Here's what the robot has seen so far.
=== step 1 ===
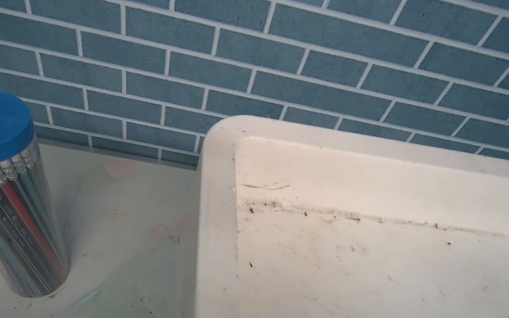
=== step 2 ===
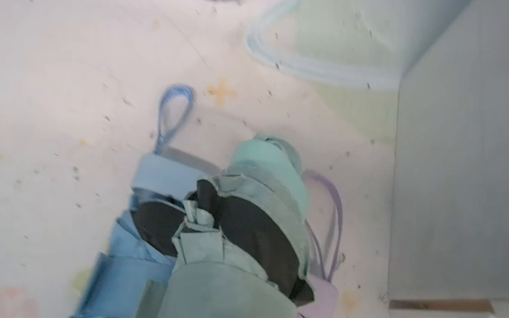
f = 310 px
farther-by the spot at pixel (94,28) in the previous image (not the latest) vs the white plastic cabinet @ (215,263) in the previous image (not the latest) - 31 centimeters
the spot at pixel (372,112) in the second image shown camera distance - 26 centimeters
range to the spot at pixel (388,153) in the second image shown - 25 centimeters
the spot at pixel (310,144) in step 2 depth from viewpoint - 25 centimeters
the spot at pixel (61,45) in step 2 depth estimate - 25 centimeters
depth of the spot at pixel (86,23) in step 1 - 40 centimeters
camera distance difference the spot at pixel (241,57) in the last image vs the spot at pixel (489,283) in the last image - 12 centimeters
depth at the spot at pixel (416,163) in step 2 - 22 centimeters
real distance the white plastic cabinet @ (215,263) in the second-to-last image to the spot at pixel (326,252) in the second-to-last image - 8 centimeters
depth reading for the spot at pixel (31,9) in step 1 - 39 centimeters
